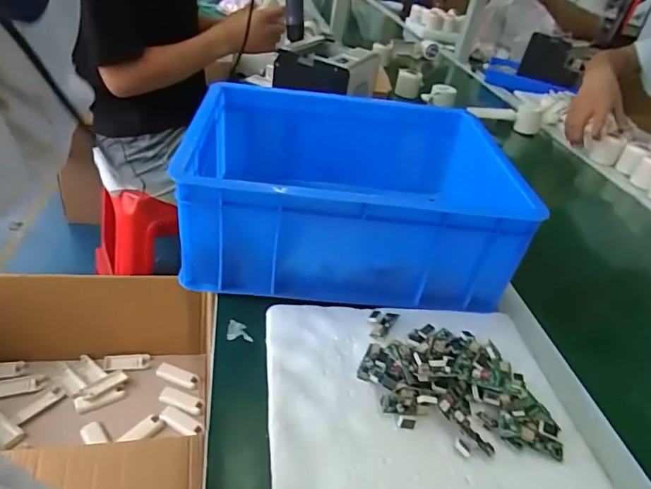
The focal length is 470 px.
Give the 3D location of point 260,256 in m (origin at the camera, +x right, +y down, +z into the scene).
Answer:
(-0.062, 0.011, 0.442)

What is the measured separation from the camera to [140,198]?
1.06 meters

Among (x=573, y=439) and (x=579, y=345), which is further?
(x=579, y=345)

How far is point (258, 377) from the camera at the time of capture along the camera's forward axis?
396mm

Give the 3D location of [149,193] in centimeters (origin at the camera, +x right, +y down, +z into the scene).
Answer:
(-39.6, -11.5, 105.3)

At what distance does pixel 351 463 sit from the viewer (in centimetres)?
32.4

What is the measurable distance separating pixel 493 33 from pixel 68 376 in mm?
1565

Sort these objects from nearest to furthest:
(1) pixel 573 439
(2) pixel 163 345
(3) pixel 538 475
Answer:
(3) pixel 538 475, (1) pixel 573 439, (2) pixel 163 345

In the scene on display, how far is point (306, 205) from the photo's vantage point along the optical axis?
0.40 metres

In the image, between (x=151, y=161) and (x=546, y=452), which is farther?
(x=151, y=161)

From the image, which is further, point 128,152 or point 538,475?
point 128,152

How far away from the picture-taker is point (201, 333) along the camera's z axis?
117.7 cm

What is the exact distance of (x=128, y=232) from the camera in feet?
3.66

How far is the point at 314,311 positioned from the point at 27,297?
2.766ft

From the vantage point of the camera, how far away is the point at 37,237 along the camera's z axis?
170.8 centimetres

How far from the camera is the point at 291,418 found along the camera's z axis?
35.0 cm

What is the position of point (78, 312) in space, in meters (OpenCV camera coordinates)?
(-0.559, 0.154, 1.059)

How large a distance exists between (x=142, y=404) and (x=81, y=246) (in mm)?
899

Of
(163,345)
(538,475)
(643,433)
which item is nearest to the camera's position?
(538,475)

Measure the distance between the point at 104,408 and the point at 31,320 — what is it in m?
0.25

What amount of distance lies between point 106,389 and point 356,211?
913 millimetres

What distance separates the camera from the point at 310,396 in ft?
1.20

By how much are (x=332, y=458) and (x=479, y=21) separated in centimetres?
152.4
